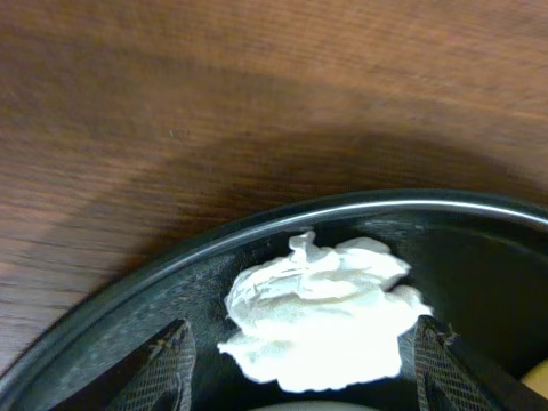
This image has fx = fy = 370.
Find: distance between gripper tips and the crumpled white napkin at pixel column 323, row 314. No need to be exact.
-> 3 cm
